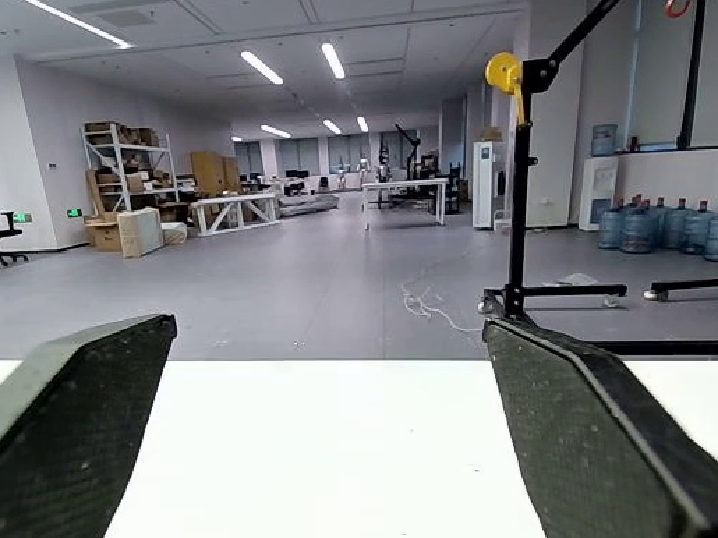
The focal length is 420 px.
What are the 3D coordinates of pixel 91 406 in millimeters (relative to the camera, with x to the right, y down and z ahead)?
(-43, 22, 65)

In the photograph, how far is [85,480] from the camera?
2.45 inches

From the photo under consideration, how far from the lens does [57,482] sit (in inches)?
2.22

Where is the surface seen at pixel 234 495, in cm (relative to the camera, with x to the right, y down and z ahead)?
(-8.3, 15.2, 27.2)

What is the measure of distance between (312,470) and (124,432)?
248mm

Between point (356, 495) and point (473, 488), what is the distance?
76 millimetres

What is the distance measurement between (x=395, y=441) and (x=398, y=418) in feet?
0.095

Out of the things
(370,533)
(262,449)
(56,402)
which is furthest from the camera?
(262,449)

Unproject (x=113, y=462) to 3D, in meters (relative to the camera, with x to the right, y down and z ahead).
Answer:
(-0.043, 0.034, 0.070)

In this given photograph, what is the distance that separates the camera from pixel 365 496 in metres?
0.268

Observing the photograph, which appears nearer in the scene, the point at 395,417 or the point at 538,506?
the point at 538,506

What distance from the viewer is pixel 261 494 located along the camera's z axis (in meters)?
0.273

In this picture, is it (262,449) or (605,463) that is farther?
(262,449)

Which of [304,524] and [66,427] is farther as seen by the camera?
[304,524]

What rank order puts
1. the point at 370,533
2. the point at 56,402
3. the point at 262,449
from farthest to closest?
the point at 262,449 → the point at 370,533 → the point at 56,402

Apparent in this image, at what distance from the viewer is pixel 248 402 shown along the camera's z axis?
0.386 m

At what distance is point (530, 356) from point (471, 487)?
23.6cm

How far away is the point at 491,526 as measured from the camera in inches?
9.60

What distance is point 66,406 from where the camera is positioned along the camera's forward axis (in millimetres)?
59

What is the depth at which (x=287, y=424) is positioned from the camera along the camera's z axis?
34.8 centimetres

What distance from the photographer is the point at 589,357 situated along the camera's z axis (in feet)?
0.220
